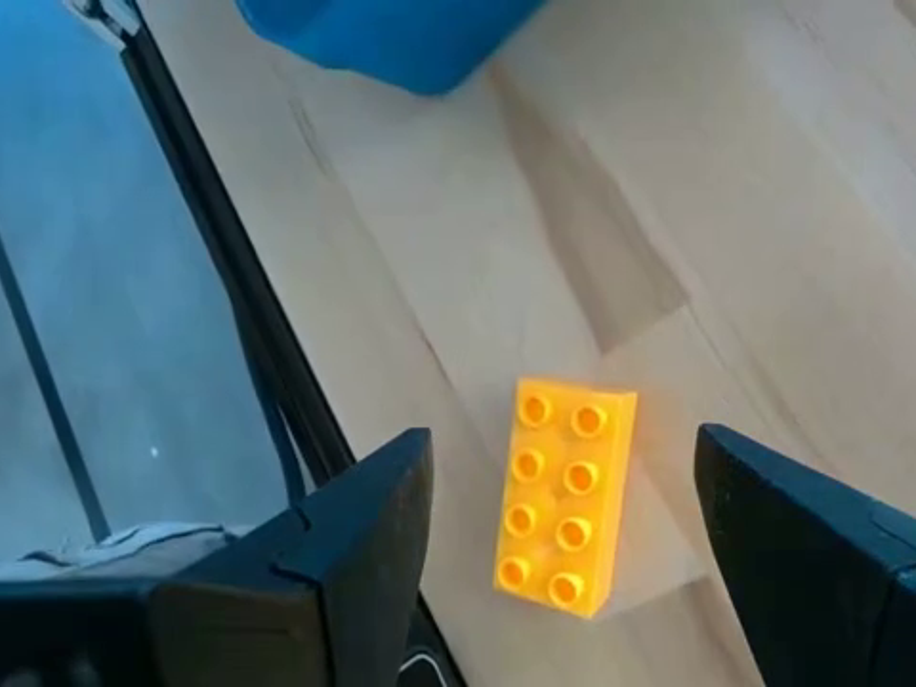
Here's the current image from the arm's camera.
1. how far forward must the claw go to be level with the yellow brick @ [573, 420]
5.5 centimeters
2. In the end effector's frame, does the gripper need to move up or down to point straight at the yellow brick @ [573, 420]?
Down
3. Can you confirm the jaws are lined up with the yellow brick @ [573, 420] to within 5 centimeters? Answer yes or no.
Yes
